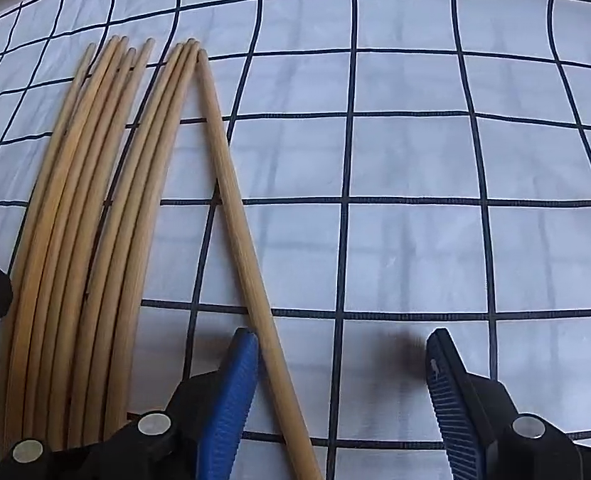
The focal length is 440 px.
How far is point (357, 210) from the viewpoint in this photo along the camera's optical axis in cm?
14.6

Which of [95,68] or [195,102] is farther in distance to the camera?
[95,68]

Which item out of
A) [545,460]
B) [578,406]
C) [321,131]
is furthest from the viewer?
[321,131]

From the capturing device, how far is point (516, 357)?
0.116 meters

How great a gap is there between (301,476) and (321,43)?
0.173m

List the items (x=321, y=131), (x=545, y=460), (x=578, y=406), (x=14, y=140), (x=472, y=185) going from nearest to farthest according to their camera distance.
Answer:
(x=545, y=460) → (x=578, y=406) → (x=472, y=185) → (x=321, y=131) → (x=14, y=140)

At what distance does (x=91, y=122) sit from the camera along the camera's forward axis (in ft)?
0.593

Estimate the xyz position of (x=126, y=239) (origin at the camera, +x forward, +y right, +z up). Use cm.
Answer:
(15.1, -6.2, 0.0)

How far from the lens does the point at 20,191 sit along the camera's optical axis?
17.7cm

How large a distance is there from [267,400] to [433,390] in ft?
0.161

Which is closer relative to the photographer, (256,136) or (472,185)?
(472,185)

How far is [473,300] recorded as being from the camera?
0.126 m

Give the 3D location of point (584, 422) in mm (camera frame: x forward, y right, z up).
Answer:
(102, 85, -56)

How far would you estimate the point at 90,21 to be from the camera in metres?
0.220

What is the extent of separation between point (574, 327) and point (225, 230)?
0.396 feet

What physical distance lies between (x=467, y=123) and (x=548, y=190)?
4.0 cm

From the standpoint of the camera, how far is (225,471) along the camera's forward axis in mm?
83

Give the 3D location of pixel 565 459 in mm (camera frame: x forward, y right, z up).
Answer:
(60, 47, -40)

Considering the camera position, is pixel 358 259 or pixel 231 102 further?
pixel 231 102

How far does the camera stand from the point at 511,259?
128 millimetres

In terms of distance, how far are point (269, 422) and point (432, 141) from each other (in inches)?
4.39

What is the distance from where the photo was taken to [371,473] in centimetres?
11.0

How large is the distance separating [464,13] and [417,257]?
12.5cm
